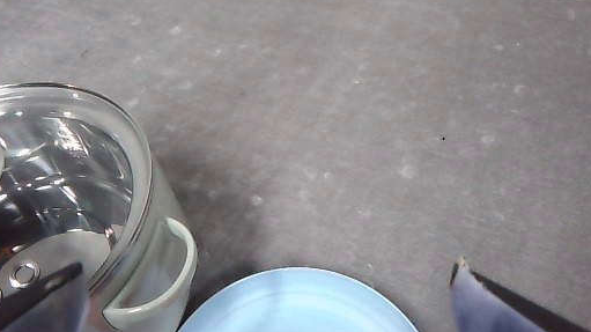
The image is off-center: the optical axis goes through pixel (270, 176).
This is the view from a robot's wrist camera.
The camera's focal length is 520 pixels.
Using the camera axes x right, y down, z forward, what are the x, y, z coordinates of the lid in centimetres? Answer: (-19.1, -1.1, 43.8)
